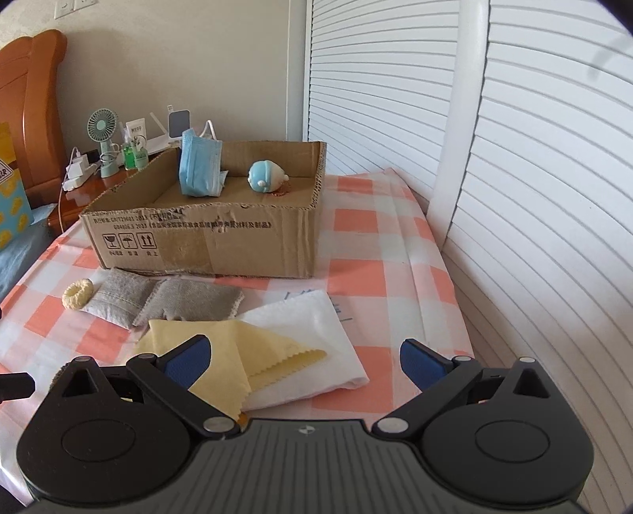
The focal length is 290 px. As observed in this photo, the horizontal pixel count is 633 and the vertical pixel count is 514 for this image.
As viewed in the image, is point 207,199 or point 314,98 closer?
point 207,199

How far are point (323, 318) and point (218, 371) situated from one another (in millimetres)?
95

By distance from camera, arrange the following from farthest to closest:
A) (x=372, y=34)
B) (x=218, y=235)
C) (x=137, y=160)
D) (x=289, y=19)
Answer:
(x=289, y=19), (x=137, y=160), (x=372, y=34), (x=218, y=235)

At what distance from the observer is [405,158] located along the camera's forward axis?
1.602ft

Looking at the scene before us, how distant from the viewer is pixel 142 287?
25.4 cm

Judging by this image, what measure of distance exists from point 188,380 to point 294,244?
0.545 feet

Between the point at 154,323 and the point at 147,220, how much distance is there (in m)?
0.104

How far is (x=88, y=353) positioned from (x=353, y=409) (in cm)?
23.0

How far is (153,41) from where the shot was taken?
0.639 m

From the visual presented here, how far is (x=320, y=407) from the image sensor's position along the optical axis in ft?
0.589

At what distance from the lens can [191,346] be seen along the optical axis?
110 millimetres

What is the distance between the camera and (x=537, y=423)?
46 millimetres

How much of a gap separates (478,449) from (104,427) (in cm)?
7.9

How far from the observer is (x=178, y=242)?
0.842 ft

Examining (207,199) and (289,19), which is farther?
(289,19)

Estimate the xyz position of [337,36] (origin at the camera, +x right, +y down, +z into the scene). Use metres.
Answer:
(0.077, -0.621, 0.591)

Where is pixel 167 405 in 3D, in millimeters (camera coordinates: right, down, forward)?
(-35, 33, 61)

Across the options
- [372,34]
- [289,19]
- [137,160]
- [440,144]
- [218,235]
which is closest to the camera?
[218,235]

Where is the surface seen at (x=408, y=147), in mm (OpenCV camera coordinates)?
(180, -222, 471)

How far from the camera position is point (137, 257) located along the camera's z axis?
27.1 centimetres

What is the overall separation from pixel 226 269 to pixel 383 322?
15.2 centimetres

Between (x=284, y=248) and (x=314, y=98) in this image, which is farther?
(x=314, y=98)

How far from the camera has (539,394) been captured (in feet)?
0.203
